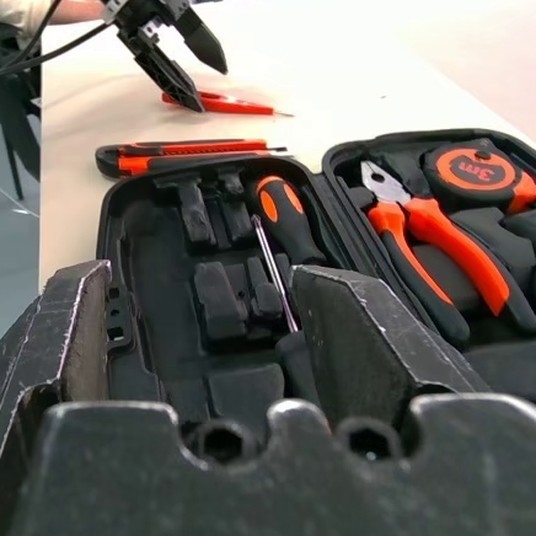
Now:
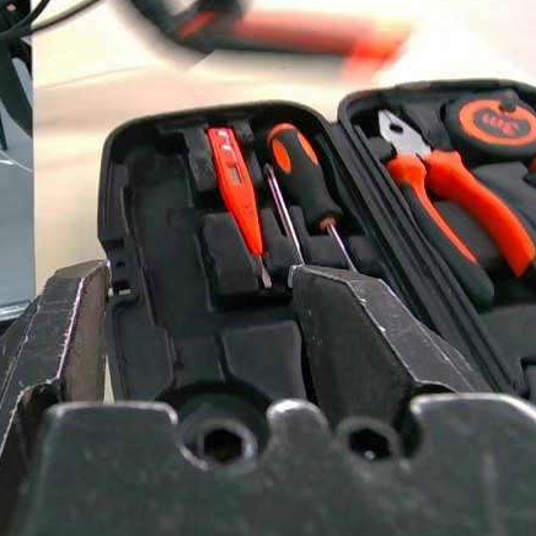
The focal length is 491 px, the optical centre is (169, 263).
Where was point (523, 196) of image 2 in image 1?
[497, 238]
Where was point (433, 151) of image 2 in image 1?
[412, 198]
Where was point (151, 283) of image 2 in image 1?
[145, 329]
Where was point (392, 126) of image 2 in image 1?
[374, 175]
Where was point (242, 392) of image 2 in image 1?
hidden
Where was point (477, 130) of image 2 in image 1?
[454, 178]
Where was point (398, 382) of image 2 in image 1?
on the gripper
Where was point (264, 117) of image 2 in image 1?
[253, 170]
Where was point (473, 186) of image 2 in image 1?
[450, 230]
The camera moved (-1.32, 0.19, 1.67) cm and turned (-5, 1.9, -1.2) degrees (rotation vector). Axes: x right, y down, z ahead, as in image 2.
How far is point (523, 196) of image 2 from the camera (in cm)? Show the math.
In image 1: (497, 238)
Lens distortion: small
Without the rotation = (497, 238) rotated by (5, -1.9, 1.2) degrees = (477, 202)
Parallax in x = 477 - 523 = -46 px
Pixels from centre = 477 - 169 = 308 px
Depth = (focal length * move right - pixels from centre * move ahead) / parallax = (491 * (-1.32) - 308 * 1.67) / (-46) = (-648.12 - 514.36) / (-46) = -1162.48 / (-46) = 25.3 cm
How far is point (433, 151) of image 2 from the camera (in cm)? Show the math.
In image 1: (412, 198)
Lens distortion: small
Without the rotation = (412, 198) rotated by (5, -1.9, 1.2) degrees = (397, 160)
Parallax in x = 397 - 433 = -36 px
Pixels from centre = 397 - 169 = 228 px
Depth = (focal length * move right - pixels from centre * move ahead) / parallax = (491 * (-1.32) - 228 * 1.67) / (-36) = (-648.12 - 380.76) / (-36) = -1028.88 / (-36) = 28.6 cm
